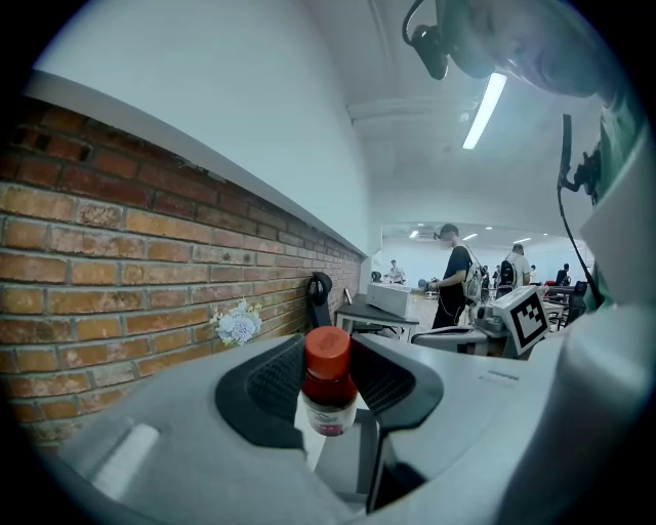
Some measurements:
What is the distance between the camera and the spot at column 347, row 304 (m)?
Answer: 1.83 m.
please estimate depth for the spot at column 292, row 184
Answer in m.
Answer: 0.54 m.
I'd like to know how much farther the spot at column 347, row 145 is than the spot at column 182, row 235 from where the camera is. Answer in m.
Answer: 0.93 m.
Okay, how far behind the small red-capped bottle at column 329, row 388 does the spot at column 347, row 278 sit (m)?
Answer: 1.92 m.
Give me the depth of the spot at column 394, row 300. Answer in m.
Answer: 1.46 m.
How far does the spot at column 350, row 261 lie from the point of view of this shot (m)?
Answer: 2.07 m.
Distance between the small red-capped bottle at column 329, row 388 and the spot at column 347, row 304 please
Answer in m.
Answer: 1.82 m.
